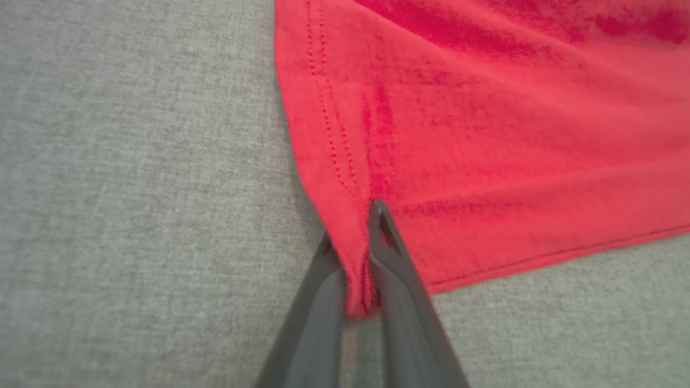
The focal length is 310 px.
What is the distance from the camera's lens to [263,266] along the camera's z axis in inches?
3.36

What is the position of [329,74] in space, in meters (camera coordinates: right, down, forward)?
(-0.006, -0.044, 0.114)

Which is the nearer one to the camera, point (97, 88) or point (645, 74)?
point (97, 88)

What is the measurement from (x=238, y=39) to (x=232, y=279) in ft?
0.29

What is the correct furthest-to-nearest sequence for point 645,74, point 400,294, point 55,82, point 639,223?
1. point 645,74
2. point 639,223
3. point 55,82
4. point 400,294

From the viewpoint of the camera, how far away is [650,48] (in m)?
0.17

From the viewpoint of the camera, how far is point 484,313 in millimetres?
92

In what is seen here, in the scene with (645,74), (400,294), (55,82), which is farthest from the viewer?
(645,74)

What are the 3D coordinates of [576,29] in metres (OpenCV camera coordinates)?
(0.121, -0.087, 0.155)

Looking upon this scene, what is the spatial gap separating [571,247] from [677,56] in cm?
16.9

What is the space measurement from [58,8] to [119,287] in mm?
107

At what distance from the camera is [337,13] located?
0.392 ft

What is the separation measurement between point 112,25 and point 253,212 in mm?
88

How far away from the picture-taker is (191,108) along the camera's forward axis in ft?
0.33

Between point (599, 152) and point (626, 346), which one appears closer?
point (626, 346)

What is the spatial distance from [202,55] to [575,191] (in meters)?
0.15

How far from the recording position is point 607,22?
159mm

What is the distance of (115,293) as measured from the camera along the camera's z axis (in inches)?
3.01

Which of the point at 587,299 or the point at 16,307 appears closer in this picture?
the point at 16,307

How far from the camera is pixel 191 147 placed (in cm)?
9.5

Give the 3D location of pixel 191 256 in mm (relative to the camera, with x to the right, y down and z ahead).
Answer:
(-41, 16, 83)

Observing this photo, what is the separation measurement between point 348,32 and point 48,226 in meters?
0.11

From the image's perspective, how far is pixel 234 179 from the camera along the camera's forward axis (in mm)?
93
